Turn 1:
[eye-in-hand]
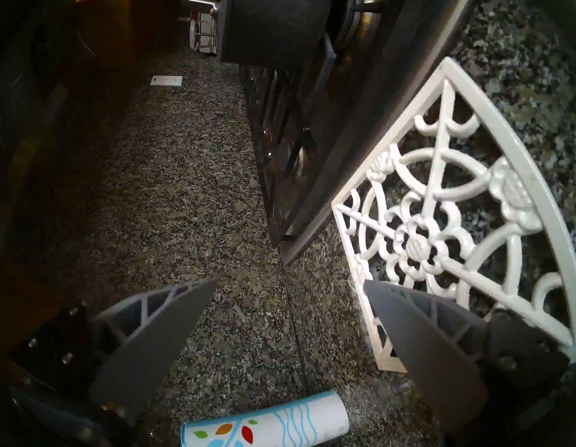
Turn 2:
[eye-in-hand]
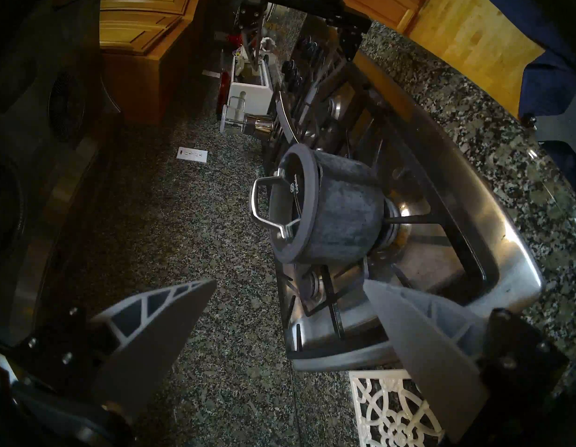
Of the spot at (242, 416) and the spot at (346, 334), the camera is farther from the spot at (242, 416).
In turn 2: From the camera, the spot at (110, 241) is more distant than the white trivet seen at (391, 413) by thirty-four centimetres.
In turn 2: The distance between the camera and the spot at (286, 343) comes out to fifty-one centimetres.
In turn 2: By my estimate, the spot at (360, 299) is thirty-one centimetres from the camera.
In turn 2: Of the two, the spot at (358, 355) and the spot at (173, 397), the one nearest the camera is the spot at (358, 355).
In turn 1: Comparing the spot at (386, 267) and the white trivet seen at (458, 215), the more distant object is the spot at (386, 267).
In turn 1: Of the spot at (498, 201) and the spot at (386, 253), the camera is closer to the spot at (498, 201).
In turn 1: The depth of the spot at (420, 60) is fourteen centimetres.
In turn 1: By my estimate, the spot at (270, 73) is forty-two centimetres from the camera.
